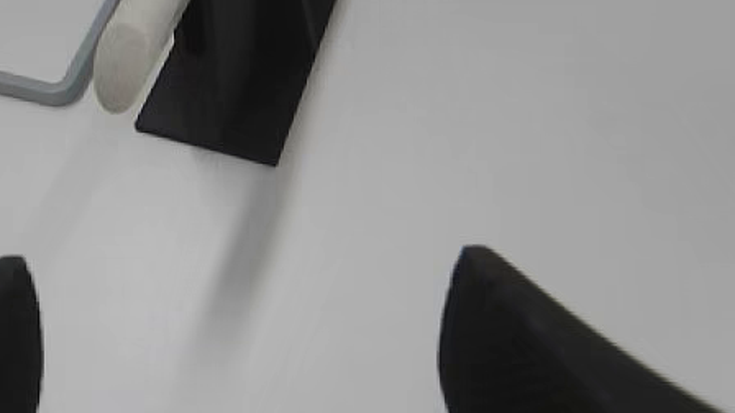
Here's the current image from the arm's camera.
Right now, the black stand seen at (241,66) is 291 millimeters from the gripper tips.
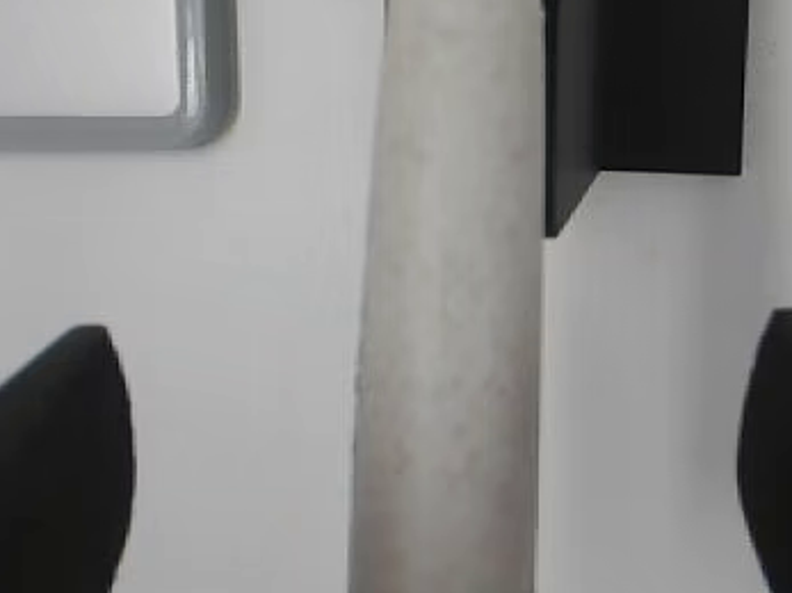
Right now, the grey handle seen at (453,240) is 23 millimeters from the gripper tips.
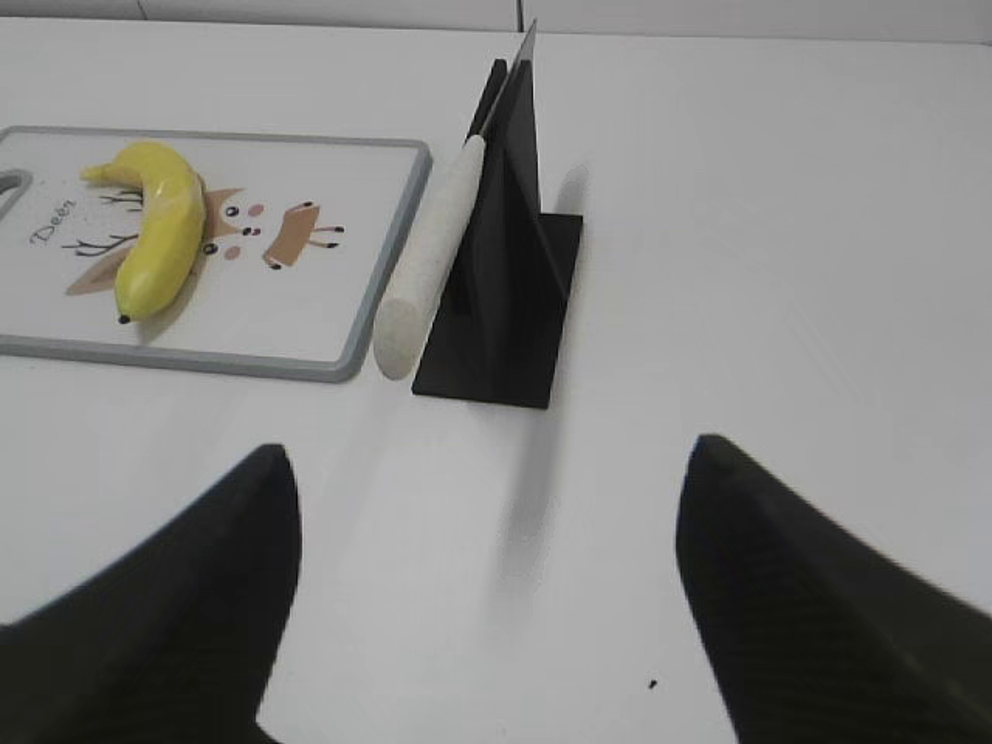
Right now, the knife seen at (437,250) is 187 millimeters from the gripper tips.
